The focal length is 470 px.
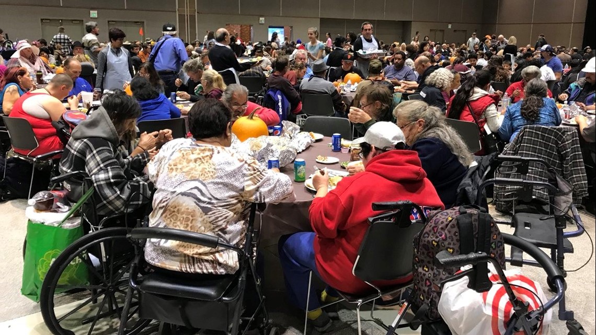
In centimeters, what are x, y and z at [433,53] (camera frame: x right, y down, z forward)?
(372, -314, 1288)

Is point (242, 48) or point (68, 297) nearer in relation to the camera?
point (68, 297)

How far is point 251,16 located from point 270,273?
1693 centimetres

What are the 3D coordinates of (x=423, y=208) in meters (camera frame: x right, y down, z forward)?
(0.54, 0.18, 2.04)

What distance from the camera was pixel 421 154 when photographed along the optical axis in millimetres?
2689

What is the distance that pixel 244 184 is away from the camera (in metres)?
2.01

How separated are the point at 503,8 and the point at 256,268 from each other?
22469 millimetres

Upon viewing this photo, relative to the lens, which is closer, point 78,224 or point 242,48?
point 78,224

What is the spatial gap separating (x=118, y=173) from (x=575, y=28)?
19218mm

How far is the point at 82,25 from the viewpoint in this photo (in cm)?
1606

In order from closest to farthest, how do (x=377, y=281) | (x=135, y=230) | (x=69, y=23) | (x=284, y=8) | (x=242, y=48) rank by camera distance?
(x=135, y=230), (x=377, y=281), (x=242, y=48), (x=69, y=23), (x=284, y=8)

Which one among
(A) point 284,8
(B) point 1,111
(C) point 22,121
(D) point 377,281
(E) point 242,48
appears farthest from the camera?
(A) point 284,8

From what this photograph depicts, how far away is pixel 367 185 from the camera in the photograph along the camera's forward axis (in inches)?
76.9

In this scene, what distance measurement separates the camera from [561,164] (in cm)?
318

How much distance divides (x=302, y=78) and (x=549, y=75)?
4087 millimetres

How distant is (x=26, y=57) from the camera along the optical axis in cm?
671

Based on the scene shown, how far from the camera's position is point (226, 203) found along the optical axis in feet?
6.49

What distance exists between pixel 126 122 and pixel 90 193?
1.67ft

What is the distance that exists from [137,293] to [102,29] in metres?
16.1

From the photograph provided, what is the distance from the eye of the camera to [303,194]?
2.45 metres

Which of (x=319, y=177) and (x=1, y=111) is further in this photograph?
(x=1, y=111)

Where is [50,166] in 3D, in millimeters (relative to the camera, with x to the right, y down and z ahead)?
(-2184, -5, 4152)

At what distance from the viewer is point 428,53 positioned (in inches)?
325
